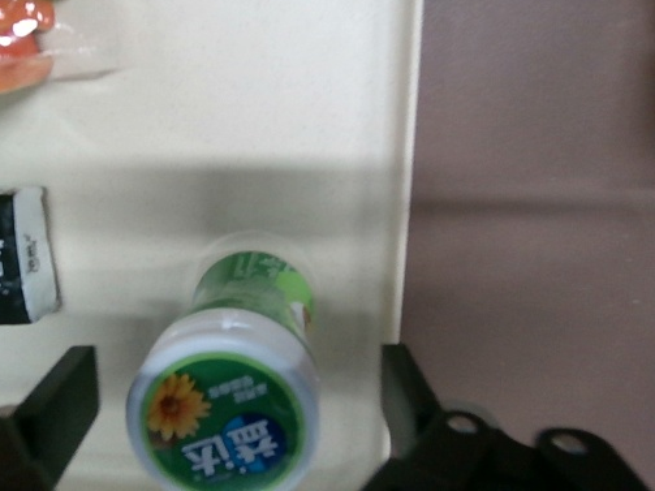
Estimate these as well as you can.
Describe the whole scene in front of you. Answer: A white container with a green label and a yellow flower on its lid sits in a cream tray, between two dark gripper fingers. At the left edge are part of a black and white package and some orange-red items in clear wrapping. A plain brownish surface lies to the right of the tray.
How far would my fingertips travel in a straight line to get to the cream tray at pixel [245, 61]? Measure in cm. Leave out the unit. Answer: 11.1
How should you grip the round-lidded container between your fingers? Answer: Close gently around its sides.
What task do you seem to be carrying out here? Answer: I seem to be reaching to pick up an item from a pale tray.
